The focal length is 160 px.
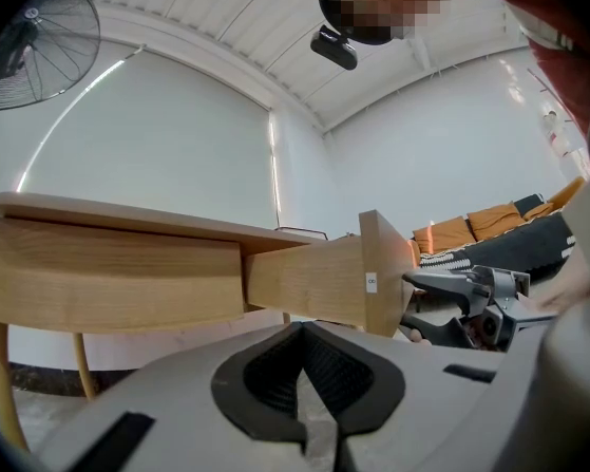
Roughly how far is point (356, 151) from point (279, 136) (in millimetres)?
1168

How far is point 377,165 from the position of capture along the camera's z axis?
186.6 centimetres

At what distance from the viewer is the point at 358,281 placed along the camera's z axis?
0.392ft

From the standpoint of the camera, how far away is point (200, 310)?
0.542 ft

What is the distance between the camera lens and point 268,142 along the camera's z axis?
63.55 inches

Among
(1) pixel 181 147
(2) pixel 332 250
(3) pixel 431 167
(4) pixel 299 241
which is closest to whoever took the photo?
(2) pixel 332 250

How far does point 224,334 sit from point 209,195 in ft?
2.67

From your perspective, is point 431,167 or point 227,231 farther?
point 431,167

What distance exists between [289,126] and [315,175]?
26.87 inches

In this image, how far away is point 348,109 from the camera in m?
2.07

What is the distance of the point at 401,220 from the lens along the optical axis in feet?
5.29

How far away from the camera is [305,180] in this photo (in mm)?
1512

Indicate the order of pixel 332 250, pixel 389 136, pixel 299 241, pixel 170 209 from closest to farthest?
pixel 332 250 < pixel 299 241 < pixel 170 209 < pixel 389 136

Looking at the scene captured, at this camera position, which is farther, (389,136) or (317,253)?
(389,136)

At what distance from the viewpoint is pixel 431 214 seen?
1.41m

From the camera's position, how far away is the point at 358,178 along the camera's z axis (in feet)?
6.60

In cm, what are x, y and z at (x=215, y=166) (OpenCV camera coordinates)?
(-57.0, -50.9, 103.8)

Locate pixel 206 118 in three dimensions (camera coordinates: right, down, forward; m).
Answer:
(-0.739, -0.992, 1.070)

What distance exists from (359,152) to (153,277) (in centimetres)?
252.0

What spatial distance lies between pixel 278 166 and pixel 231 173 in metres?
0.55

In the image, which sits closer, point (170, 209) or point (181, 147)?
point (170, 209)

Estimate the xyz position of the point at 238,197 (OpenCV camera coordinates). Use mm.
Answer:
(-415, -280, 1114)

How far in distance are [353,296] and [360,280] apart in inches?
0.58
